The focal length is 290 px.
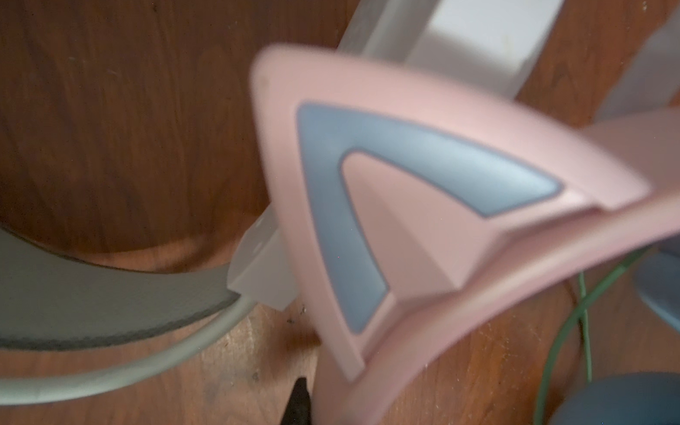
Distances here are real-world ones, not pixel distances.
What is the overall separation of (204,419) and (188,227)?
0.096m

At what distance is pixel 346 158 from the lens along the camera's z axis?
52 millimetres

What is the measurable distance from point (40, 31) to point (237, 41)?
0.066 m

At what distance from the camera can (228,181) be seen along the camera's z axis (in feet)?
0.426

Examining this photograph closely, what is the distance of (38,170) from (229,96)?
75 mm

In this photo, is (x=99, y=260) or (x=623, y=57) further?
(x=623, y=57)

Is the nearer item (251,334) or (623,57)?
(251,334)

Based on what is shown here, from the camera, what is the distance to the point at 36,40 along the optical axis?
0.327ft

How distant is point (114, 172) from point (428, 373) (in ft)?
0.673

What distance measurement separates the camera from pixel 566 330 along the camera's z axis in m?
0.236

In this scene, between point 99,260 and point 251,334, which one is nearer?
point 99,260

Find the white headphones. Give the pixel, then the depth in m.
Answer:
(490,16), 0.044 m

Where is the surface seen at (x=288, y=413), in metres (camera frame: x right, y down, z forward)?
(-0.014, 0.050, 0.076)

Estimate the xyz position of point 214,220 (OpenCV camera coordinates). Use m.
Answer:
(-0.057, 0.003, 0.131)

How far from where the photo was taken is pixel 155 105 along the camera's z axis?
0.115 metres

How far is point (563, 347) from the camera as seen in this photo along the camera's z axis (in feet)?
0.787

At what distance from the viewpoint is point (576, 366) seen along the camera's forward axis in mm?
252

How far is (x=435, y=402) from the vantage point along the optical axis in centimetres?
20.3
